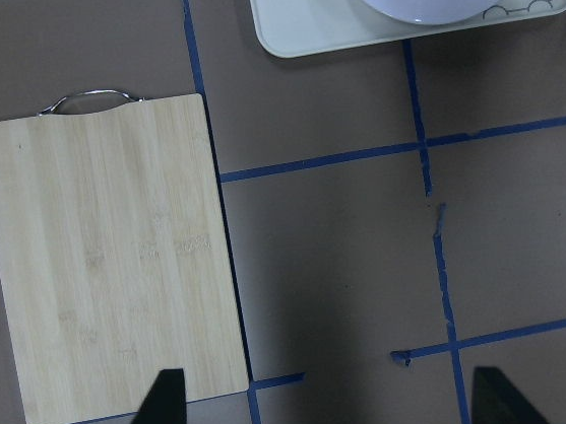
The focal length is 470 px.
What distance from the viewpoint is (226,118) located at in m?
0.53

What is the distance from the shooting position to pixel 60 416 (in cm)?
51.3

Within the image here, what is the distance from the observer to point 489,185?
21.43 inches

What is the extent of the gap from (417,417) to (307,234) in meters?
0.25

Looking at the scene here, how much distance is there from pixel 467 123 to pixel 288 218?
0.24 meters

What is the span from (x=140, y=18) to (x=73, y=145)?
0.518 ft

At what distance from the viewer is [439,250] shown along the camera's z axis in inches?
21.30

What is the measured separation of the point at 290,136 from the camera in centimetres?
53.2

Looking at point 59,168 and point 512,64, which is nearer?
point 59,168

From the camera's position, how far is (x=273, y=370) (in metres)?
0.54

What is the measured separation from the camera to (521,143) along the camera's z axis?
54.8 centimetres

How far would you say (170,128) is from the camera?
0.52 meters

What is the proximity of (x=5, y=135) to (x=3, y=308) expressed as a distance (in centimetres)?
18.8

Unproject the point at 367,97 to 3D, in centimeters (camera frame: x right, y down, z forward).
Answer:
(9.6, -13.0, 53.6)

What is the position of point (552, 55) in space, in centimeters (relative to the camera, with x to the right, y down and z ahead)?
(31.8, -18.5, 55.1)

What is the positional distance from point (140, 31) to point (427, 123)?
0.34 metres

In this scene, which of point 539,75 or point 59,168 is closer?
point 59,168

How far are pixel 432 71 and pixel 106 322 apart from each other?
0.46m

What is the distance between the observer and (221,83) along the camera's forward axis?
527mm

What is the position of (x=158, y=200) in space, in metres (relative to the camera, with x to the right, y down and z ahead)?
(-0.137, -0.013, 0.517)
